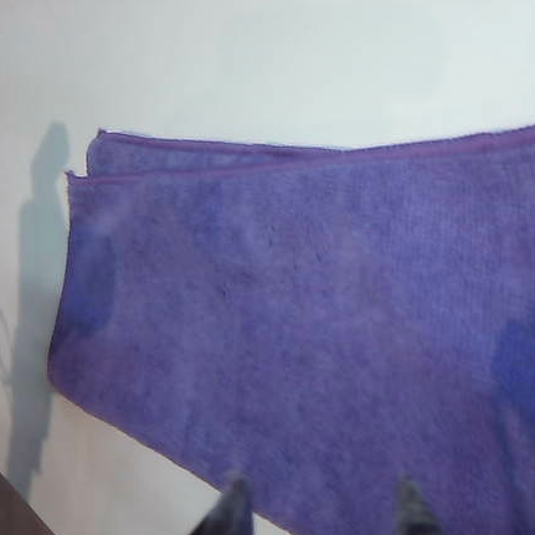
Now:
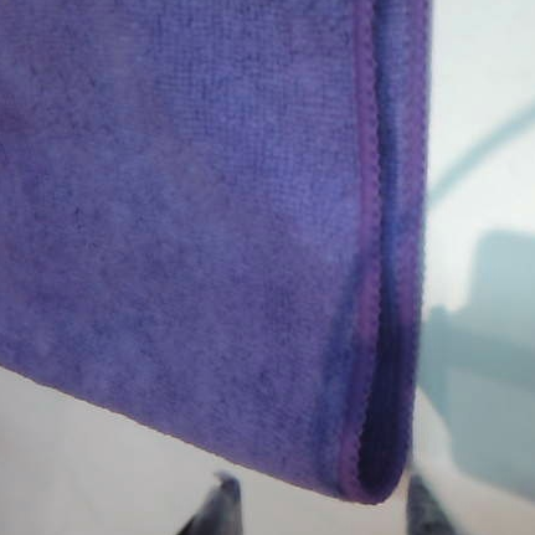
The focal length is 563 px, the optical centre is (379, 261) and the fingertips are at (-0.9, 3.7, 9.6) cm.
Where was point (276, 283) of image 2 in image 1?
[466, 450]
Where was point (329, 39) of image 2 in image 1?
out of view
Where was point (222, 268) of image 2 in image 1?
[414, 425]
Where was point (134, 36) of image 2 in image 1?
[365, 233]
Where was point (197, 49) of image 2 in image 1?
[417, 248]
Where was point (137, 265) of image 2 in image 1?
[332, 407]
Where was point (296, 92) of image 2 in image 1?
[501, 292]
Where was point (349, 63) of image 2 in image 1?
out of view
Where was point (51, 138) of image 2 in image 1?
[273, 293]
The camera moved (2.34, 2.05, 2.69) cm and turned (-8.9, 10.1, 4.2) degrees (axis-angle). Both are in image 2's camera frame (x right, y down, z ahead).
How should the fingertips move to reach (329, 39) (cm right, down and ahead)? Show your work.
Match in image 1: out of view, so can't triangulate
Depth by eye ≈ 12.8 cm
Right of the camera = (x − centre x) × depth / focal length = (329 − 379) × 12.8 / 563 = -1.1 cm
Down from the camera = (y − centre y) × depth / focal length = (39 − 261) × 12.8 / 563 = -5.0 cm
Offset = (right, down, depth) − fingertips = (-1.1, -5.0, 12.8) − (-0.9, 3.7, 9.6) = (-0.2, -8.7, 3.2) cm
Would closing now pinch that exact spot? no
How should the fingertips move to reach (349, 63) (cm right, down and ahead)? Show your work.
Match in image 1: out of view, so can't triangulate
Depth by eye ≈ 12.7 cm
Right of the camera = (x − centre x) × depth / focal length = (349 − 379) × 12.7 / 563 = -0.7 cm
Down from the camera = (y − centre y) × depth / focal length = (63 − 261) × 12.7 / 563 = -4.5 cm
Offset = (right, down, depth) − fingertips = (-0.7, -4.5, 12.7) − (-0.9, 3.7, 9.6) = (0.2, -8.2, 3.1) cm
Would closing now pinch that exact spot? no
